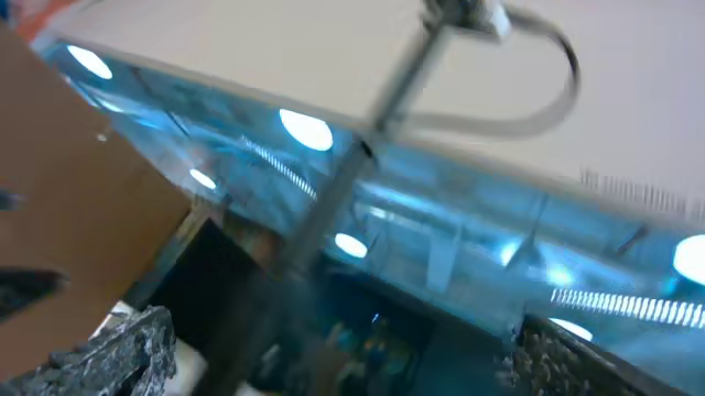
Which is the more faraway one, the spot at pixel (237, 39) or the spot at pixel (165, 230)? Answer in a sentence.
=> Checking the spot at pixel (237, 39) against the spot at pixel (165, 230), the farther from the camera turns out to be the spot at pixel (237, 39).
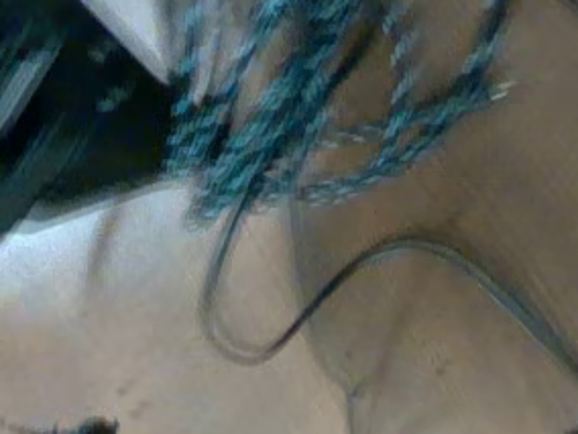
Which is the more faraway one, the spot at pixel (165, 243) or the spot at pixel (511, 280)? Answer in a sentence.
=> Checking the spot at pixel (165, 243) against the spot at pixel (511, 280), the farther from the camera turns out to be the spot at pixel (165, 243).
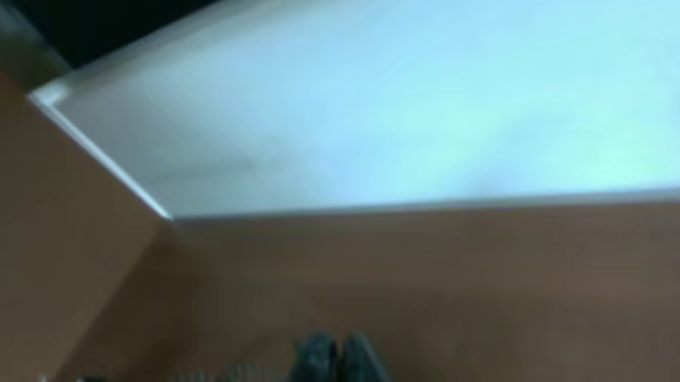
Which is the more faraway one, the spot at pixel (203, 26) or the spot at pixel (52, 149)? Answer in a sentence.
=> Checking the spot at pixel (203, 26) against the spot at pixel (52, 149), the farther from the camera turns out to be the spot at pixel (52, 149).
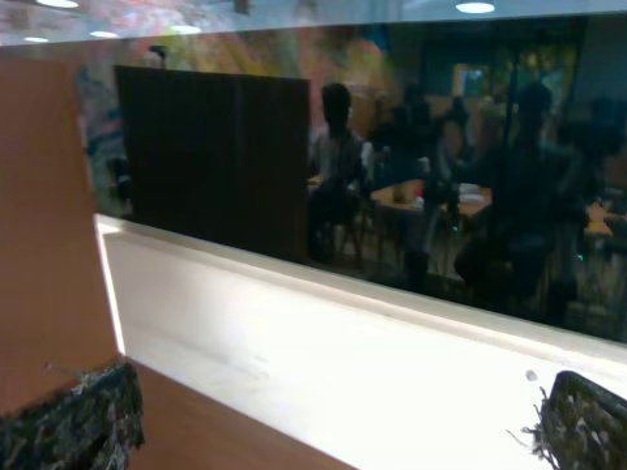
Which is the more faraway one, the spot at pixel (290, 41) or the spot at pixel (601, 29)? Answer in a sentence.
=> Checking the spot at pixel (290, 41) against the spot at pixel (601, 29), the farther from the camera turns out to be the spot at pixel (290, 41).
